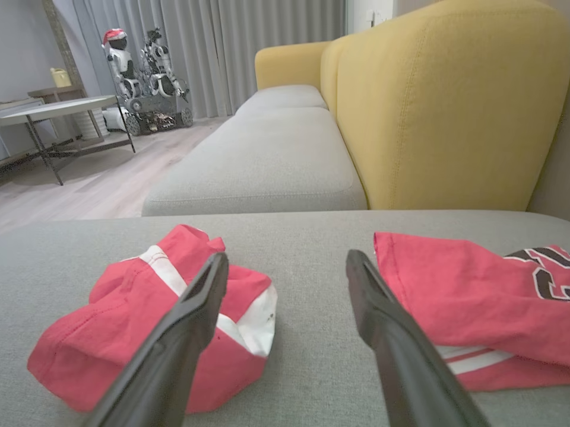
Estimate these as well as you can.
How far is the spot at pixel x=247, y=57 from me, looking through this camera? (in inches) 138.0 inches.
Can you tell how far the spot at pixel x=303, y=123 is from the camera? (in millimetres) Its depth is about 1165 millimetres.
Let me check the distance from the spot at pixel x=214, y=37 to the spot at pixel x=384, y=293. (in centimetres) About 398.1 centimetres.
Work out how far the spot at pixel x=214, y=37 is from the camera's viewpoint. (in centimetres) Estimated at 342.2 centimetres.
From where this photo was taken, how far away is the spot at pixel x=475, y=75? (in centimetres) 48.9 centimetres or so.
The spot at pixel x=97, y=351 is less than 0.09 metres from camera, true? No.
